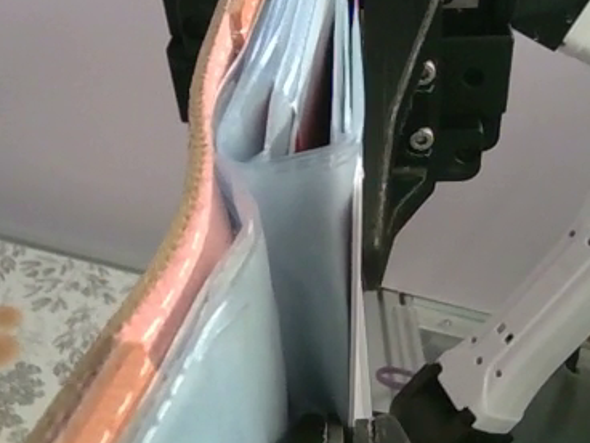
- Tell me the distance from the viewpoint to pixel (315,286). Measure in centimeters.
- 9.9 cm
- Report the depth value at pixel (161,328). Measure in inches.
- 3.1 in
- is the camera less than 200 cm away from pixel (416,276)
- yep
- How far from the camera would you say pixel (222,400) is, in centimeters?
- 8.4 cm
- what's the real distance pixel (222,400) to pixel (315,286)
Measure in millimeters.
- 23 mm
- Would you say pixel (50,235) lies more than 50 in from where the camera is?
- nope
